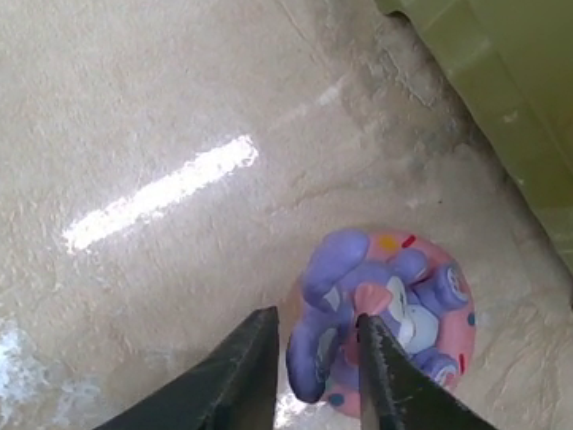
What is the depth value of the surface at (30, 357)? In inches, please. Round it. Return JSON.
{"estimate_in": 7}
In the actual world, the surface at (130, 73) is how far from the purple-and-pink bunny toy near (408, 305)? In inches, please. Round it. Return JSON.
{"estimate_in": 4}
Work out how far the surface at (88, 78) is from the camera's viewpoint. In inches, please. Round it. Return JSON.
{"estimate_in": 8}
